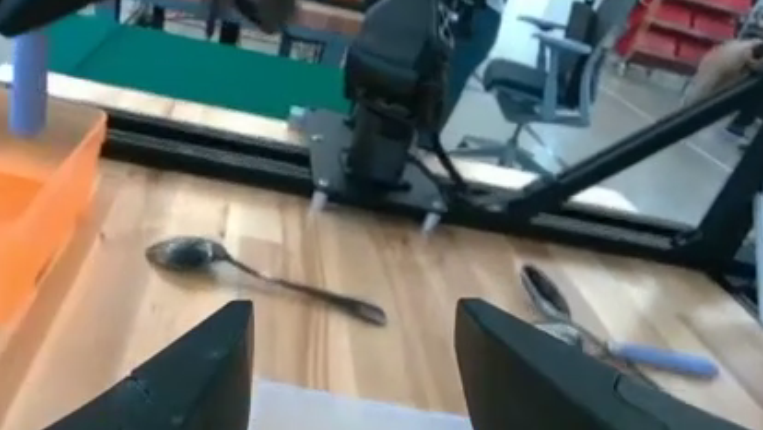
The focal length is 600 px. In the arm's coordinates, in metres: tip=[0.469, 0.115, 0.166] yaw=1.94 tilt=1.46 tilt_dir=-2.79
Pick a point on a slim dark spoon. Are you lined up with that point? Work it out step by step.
Slim dark spoon: at (185, 253)
Going straight down, the gripper lands: below the picture
Error right in the picture ~ -0.066 m
Error up in the picture ~ 0.279 m
Picture right, in the arm's axes = (cos(yaw), sin(yaw)) = (cos(1.94), sin(1.94)) = (-0.361, 0.933)
Picture up, in the arm's axes = (-sin(yaw), cos(yaw)) = (-0.933, -0.361)
Move = error right * picture right + error up * picture up = -0.066 * (-0.361, 0.933) + 0.279 * (-0.933, -0.361) = (-0.236, -0.162) m
Goal = tip + move = (0.469, 0.115) + (-0.236, -0.162) = (0.233, -0.047) m
Length of the move = sqrt((-0.236)**2 + (-0.162)**2) = 0.286 m
Lined up (within 0.02 m)? 0.286 >= 0.02, so no
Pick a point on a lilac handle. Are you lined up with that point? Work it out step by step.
Lilac handle: at (693, 366)
Going straight down, the gripper lands: below the picture
Error right in the picture ~ 0.322 m
Error up in the picture ~ 0.265 m
Picture right, in the arm's axes = (cos(yaw), sin(yaw)) = (cos(1.94), sin(1.94)) = (-0.361, 0.933)
Picture up, in the arm's axes = (-sin(yaw), cos(yaw)) = (-0.933, -0.361)
Move = error right * picture right + error up * picture up = 0.322 * (-0.361, 0.933) + 0.265 * (-0.933, -0.361) = (-0.363, 0.205) m
Goal = tip + move = (0.469, 0.115) + (-0.363, 0.205) = (0.106, 0.320) m
Length of the move = sqrt((-0.363)**2 + 0.205**2) = 0.417 m
Lined up (within 0.02 m)? 0.417 >= 0.02, so no
